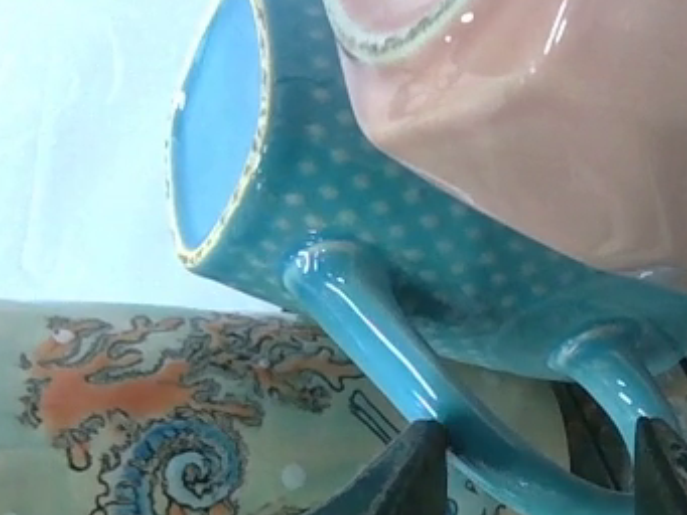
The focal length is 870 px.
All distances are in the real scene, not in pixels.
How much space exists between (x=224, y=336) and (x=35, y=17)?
268mm

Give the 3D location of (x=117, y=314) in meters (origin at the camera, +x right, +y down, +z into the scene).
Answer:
(-0.046, 0.013, 0.198)

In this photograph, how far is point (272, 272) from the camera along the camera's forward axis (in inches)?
6.16

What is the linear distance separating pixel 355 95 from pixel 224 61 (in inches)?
2.58

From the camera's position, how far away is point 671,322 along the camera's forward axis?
6.82 inches

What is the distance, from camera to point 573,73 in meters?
0.08

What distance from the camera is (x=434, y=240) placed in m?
0.15

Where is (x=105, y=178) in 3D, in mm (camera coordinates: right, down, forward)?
(-105, -35, 438)

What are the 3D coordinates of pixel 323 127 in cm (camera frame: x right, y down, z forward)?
(-0.2, -2.0, 14.2)

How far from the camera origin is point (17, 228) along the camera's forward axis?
1.402ft

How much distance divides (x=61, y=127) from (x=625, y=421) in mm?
328

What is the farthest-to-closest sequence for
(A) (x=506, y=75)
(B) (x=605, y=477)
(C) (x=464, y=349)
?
(B) (x=605, y=477) → (C) (x=464, y=349) → (A) (x=506, y=75)

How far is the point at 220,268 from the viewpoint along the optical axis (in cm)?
16.0

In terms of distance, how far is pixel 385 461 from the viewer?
120mm

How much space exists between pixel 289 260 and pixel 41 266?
1.007 feet

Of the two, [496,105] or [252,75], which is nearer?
[496,105]

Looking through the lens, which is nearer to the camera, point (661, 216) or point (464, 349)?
point (661, 216)

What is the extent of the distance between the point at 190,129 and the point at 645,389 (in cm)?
10.0

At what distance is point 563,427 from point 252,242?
130 millimetres

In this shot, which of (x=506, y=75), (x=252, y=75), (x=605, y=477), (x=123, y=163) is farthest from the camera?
(x=123, y=163)

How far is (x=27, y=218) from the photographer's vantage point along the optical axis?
1.403 ft

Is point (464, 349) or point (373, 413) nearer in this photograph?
point (464, 349)

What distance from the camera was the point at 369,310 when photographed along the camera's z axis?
14.9cm
